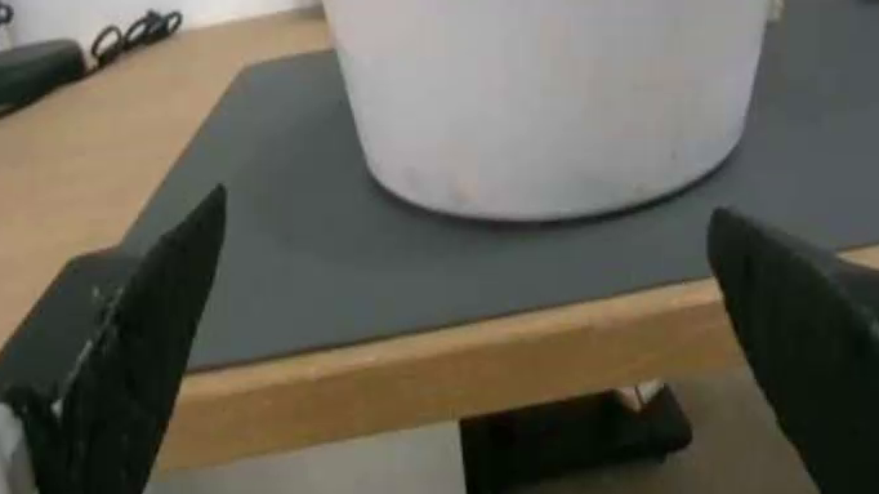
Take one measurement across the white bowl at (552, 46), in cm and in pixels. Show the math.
True size ≈ 17.9 cm
Endpoints: (343, 80), (769, 11)
Size in pixels = √((769 − 343)² + (80 − 11)²) = 432 px
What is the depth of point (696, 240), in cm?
24.2
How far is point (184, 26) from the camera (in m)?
0.82
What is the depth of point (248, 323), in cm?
24.9
